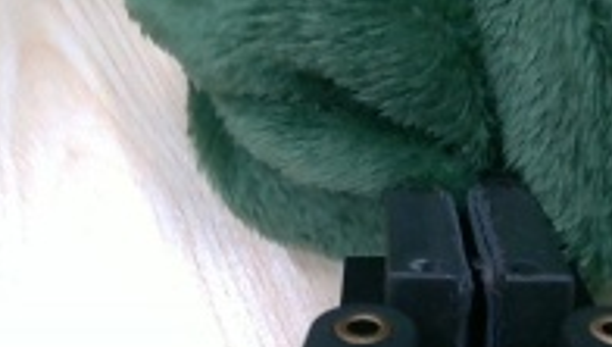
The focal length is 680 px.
How much farther from the camera is the point at (291, 276) than the point at (419, 239)? [mm] Reply in plain English.
I'd say 45 millimetres.
I need to know: is the point at (26, 7) nearer the camera than the point at (157, 135) is? (Y/N)
N.
Work out how far the point at (419, 239) is from the point at (157, 135). [mm] Reply in plain English.
Somewhere around 85 millimetres.
What depth would a depth sensor at the camera report for the point at (232, 70)? [mm] Reply in plain English.
Maybe 105 millimetres.
Estimate the distance between the camera and the point at (469, 32). [mm] Reply in plain English.
I'd say 98 millimetres.
What distance separates the point at (291, 45) from the camera? [mm] Reply in plain English.
Maybe 98 millimetres.
